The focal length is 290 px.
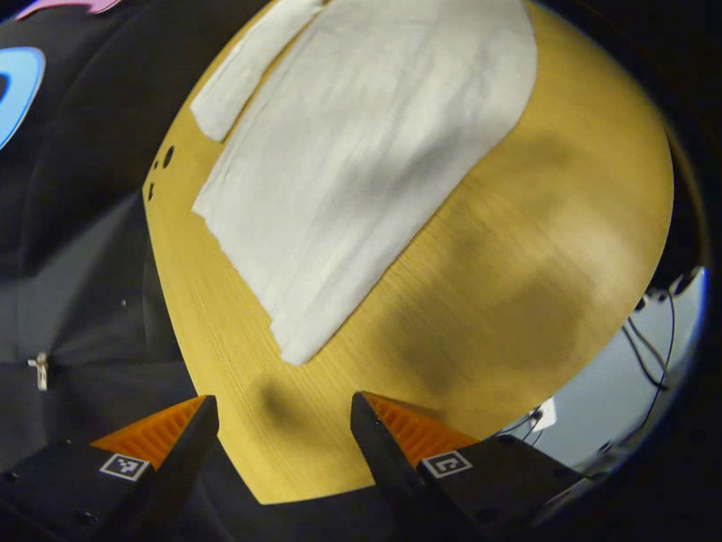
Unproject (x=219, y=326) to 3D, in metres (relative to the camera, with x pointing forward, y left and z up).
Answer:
(0.209, 0.116, -0.054)

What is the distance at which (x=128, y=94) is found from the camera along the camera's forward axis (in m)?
0.292

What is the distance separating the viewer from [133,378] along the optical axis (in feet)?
1.419

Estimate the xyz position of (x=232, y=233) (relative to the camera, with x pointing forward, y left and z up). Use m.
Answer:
(0.212, 0.104, 0.036)

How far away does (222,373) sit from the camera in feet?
0.652

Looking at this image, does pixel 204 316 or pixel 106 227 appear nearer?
pixel 204 316

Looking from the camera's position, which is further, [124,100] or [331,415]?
[124,100]

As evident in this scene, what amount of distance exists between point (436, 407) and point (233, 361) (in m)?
0.157

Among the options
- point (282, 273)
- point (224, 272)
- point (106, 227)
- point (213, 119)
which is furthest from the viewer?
point (106, 227)

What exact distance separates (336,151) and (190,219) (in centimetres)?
21.5

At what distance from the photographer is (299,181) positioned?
17.6cm

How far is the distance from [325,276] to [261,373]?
0.303 feet

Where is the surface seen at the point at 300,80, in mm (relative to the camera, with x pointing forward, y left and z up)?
(188, 37, 186)

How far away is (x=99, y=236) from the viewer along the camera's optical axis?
42.7 cm

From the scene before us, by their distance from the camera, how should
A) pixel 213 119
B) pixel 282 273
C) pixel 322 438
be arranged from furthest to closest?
pixel 213 119 > pixel 282 273 > pixel 322 438

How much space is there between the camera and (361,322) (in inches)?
5.57

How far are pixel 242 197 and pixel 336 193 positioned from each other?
0.328ft

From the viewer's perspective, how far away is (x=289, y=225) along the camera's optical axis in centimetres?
17.7

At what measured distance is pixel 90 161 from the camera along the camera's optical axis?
1.054 feet

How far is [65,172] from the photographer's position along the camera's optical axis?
0.280 meters

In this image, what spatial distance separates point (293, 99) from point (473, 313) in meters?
0.217

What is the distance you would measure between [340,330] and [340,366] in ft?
0.071

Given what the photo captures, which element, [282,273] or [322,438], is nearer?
[322,438]
